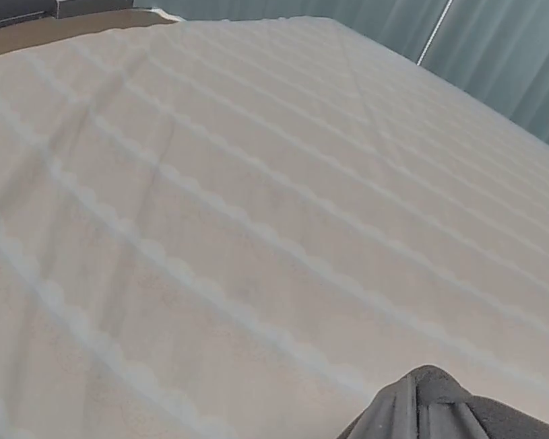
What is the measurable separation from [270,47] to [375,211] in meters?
0.470

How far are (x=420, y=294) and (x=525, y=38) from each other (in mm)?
1171

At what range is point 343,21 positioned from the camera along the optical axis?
126.6cm

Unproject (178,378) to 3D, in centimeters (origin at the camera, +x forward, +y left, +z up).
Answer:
(21.2, 6.3, -9.4)

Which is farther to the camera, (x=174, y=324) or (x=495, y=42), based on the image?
(x=495, y=42)

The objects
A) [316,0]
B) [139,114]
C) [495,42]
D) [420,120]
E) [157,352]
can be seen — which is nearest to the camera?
[157,352]

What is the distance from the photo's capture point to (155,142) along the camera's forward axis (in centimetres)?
37.1

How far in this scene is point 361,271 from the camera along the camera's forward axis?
30.2 cm

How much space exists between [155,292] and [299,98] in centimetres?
38.1

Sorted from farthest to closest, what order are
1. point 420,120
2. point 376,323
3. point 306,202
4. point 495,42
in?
point 495,42
point 420,120
point 306,202
point 376,323

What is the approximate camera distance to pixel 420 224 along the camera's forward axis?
368 mm

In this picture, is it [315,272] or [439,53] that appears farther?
[439,53]

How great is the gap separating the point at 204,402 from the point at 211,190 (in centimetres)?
18.9

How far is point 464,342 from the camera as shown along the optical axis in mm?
258

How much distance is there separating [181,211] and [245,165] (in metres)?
0.096

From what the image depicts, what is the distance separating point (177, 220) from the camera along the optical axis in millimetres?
303

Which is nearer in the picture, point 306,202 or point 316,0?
point 306,202

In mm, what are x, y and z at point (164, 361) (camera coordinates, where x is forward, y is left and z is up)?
(218, 72, -85)

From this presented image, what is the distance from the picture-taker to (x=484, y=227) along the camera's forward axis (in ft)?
1.293

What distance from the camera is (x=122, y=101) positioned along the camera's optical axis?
411 millimetres

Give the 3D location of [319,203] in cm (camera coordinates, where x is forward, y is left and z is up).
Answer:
(35.7, -4.5, 1.6)

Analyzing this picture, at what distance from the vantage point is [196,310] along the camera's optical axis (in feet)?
0.813

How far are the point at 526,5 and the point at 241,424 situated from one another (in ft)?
4.473
